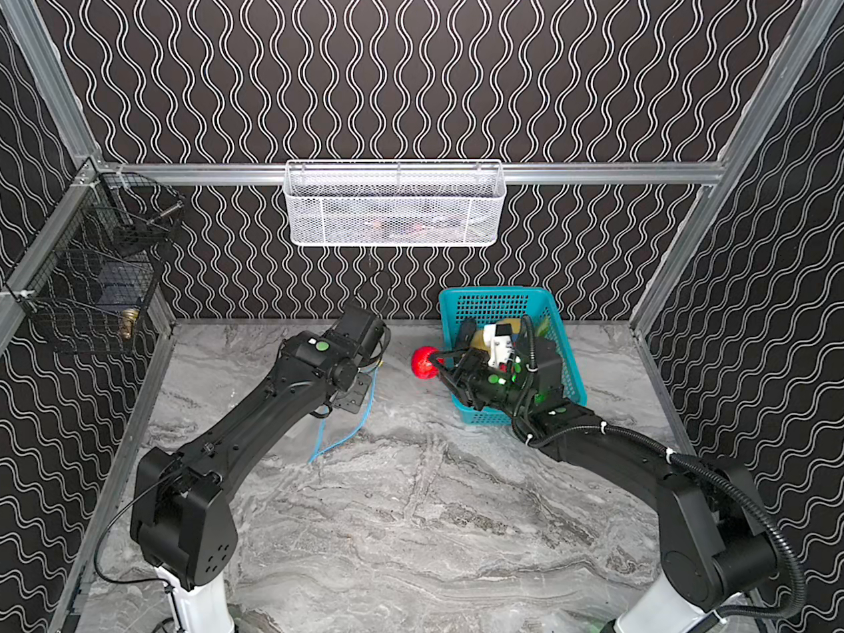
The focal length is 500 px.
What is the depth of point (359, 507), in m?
0.935
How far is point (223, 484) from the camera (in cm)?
47.9
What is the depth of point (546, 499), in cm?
94.3
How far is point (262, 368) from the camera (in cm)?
114.2
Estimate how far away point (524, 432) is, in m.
0.706
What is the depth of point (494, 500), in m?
0.940
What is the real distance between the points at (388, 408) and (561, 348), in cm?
39.0
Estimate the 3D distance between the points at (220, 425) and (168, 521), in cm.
10.7
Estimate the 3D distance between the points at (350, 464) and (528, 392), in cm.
41.7
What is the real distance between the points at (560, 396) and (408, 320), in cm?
60.5
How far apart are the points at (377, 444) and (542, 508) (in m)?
0.338
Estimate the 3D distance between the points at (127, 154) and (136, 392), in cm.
50.6
